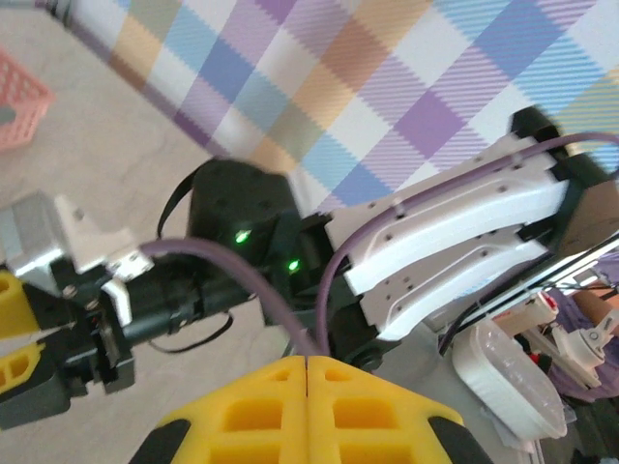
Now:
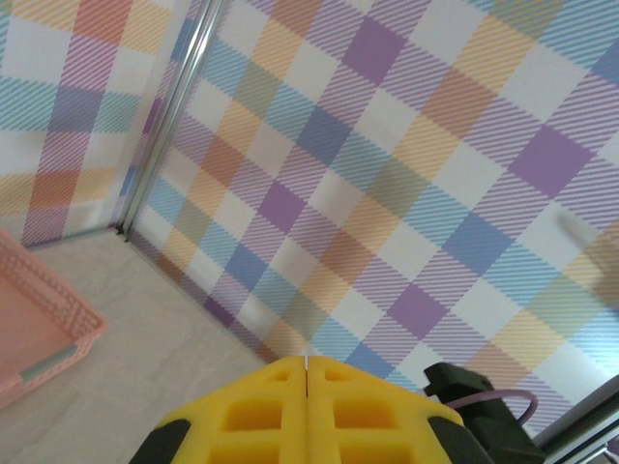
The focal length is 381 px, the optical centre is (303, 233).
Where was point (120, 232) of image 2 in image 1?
[54, 15]
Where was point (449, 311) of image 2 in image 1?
[466, 124]
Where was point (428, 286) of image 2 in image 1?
[448, 93]
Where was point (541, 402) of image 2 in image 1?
hidden
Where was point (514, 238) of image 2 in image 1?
[564, 29]
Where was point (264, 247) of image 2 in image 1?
[251, 43]
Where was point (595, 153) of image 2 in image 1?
out of view
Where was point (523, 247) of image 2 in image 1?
[572, 42]
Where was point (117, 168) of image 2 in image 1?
out of view
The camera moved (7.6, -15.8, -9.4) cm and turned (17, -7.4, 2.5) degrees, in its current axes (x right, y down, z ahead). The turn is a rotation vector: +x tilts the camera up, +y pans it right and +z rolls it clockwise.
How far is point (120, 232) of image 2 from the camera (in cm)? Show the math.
In image 1: (54, 15)
Lens distortion: small
With the camera's turn undone = (54, 15) rotated by (-17, 7.4, -2.5) degrees = (135, 164)
Disparity in y = 164 − 232 = -68 px
Pixels from centre = 164 − 233 = -69 px
Depth = (focal length × move down − pixels from centre × move ahead) / disparity = (381 × (-15.8) − (-69) × (-9.4)) / (-68) = (-6019.8 − 648.6) / (-68) = -6668.4 / (-68) = 98.1 cm
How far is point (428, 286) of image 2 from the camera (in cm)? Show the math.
In image 1: (448, 93)
Lens distortion: small
With the camera's turn undone = (448, 93) rotated by (-17, 7.4, -2.5) degrees = (492, 201)
Disparity in y = 201 − 286 = -85 px
Pixels from centre = 201 − 233 = -32 px
Depth = (focal length × move down − pixels from centre × move ahead) / disparity = (381 × (-15.8) − (-32) × (-9.4)) / (-85) = (-6019.8 − 300.8) / (-85) = -6320.6 / (-85) = 74.4 cm
